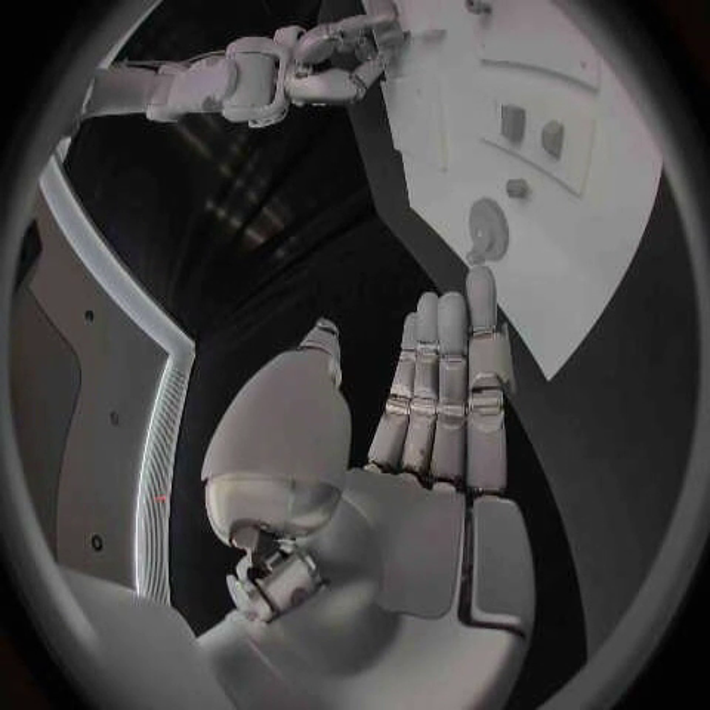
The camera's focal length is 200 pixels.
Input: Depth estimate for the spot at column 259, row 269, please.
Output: 133.0 cm
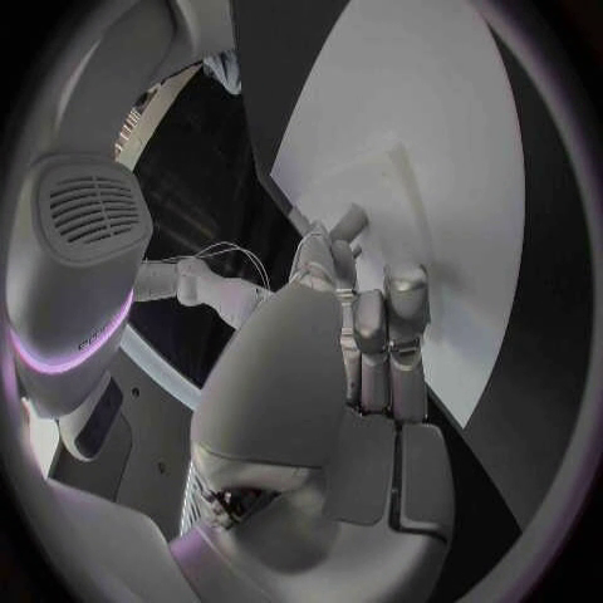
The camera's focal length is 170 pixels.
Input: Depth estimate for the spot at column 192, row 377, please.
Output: 157.4 cm
